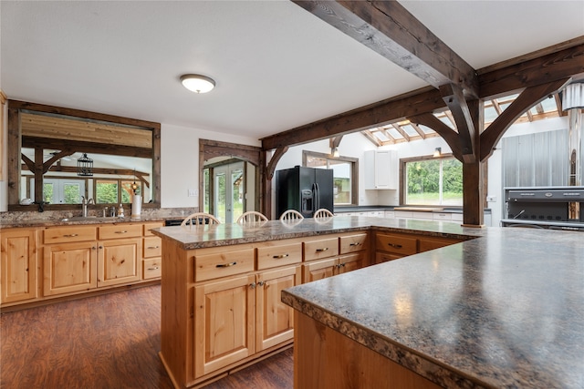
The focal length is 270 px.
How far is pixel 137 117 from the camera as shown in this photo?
12.3 ft

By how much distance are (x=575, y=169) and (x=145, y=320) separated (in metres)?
5.67

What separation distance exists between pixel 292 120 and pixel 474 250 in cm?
307

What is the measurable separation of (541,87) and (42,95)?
478cm

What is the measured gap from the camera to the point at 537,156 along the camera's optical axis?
410cm

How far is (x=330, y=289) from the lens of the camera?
2.70 feet

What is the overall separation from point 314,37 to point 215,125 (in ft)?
8.74

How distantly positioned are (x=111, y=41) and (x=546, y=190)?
17.7ft

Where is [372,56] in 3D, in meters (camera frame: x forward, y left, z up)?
(2.16, -0.66, 1.12)

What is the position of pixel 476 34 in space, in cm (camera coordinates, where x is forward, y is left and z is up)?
(188, -130, 113)

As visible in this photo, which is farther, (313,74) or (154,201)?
(154,201)

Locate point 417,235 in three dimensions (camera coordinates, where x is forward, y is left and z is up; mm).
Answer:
(2309, -1087, -356)

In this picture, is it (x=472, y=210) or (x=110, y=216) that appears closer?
(x=472, y=210)

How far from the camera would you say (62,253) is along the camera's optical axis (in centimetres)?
290

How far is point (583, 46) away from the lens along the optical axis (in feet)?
6.30

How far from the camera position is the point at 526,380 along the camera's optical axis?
16.3 inches

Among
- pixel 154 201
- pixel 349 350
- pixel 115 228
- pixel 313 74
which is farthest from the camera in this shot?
pixel 154 201

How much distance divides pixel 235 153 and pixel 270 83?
94.1 inches

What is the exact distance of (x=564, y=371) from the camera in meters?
0.43

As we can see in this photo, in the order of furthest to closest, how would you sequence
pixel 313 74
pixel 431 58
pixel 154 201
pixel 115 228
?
pixel 154 201, pixel 115 228, pixel 313 74, pixel 431 58

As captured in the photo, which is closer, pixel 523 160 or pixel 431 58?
pixel 431 58

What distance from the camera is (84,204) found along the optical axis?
3.47 m

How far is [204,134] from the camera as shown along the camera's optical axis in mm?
4484
